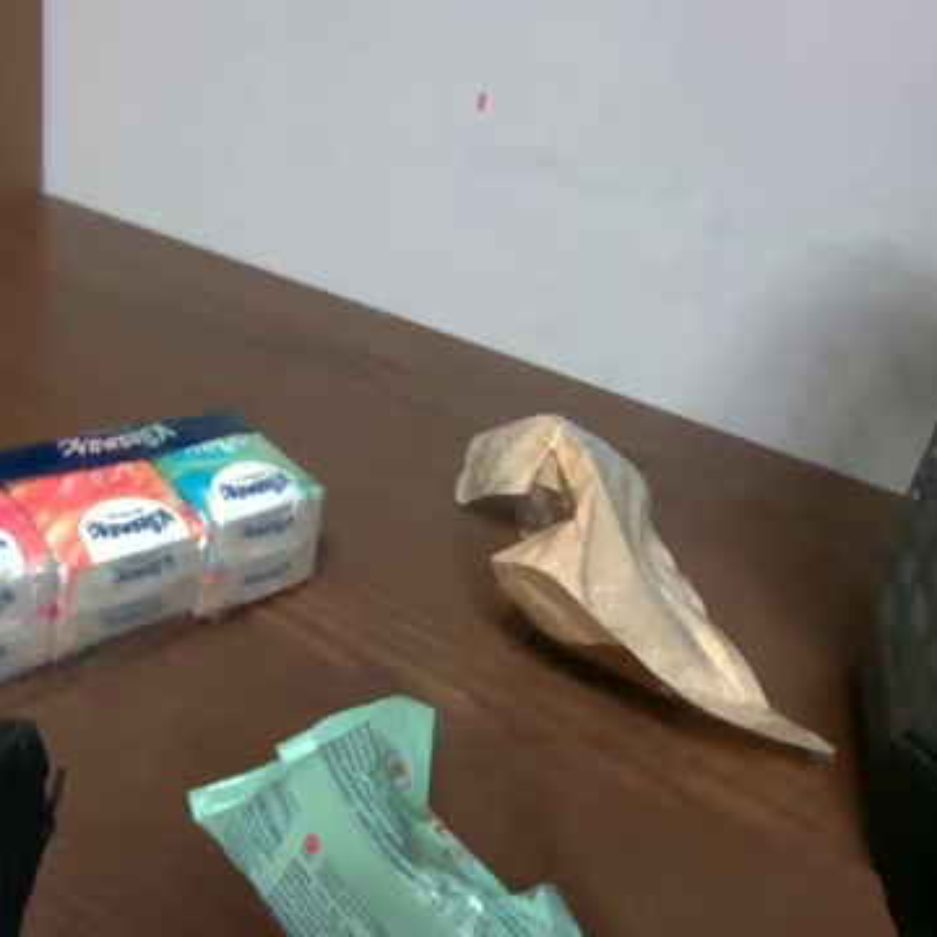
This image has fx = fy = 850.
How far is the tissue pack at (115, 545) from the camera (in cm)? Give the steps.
True size: about 5.9 cm
Edges: (94, 470), (138, 625)
Size in the image = sqrt((138 - 94)^2 + (625 - 470)^2) = 161 px
Distance from the camera = focal length * true size / size in the image = 850 * 5.9 / 161 = 31.1 cm
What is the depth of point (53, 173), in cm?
69.7
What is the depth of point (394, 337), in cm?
62.5
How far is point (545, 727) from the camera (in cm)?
33.6
